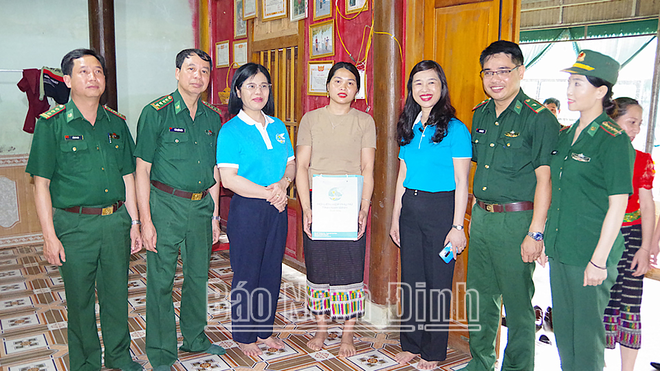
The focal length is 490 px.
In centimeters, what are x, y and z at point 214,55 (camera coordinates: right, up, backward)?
(-134, 151, -574)

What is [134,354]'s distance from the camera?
2922mm

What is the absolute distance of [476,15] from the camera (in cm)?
266

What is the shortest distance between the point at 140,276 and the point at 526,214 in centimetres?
337

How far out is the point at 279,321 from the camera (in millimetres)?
3426

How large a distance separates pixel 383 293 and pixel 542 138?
1560 mm

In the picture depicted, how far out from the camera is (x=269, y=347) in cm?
301

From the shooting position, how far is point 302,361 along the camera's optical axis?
2.86 metres

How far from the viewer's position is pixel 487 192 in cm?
239

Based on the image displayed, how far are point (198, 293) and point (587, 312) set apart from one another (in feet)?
6.42

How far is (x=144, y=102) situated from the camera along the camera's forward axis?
5738mm

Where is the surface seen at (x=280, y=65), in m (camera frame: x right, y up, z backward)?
(-0.45, 1.10, -4.49)

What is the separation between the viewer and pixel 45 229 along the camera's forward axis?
2.31 meters

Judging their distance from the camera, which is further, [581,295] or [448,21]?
[448,21]

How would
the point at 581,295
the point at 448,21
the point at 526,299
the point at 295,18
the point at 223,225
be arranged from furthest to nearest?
the point at 223,225
the point at 295,18
the point at 448,21
the point at 526,299
the point at 581,295

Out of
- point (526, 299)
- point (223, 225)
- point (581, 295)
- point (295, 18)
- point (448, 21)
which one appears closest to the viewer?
point (581, 295)

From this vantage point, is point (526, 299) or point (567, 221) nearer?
point (567, 221)

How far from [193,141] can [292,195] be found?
77.0 inches

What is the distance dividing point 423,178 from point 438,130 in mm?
265

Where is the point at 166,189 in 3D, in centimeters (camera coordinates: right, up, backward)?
(-86, -2, -260)

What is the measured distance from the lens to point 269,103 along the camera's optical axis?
281 cm

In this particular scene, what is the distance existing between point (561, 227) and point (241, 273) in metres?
1.66

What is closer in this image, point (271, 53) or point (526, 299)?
point (526, 299)
